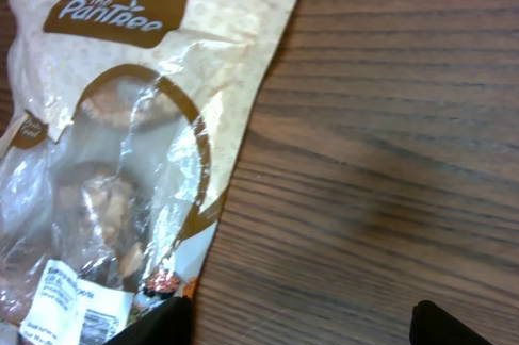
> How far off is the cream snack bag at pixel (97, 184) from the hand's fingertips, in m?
0.111 m in a straight line.
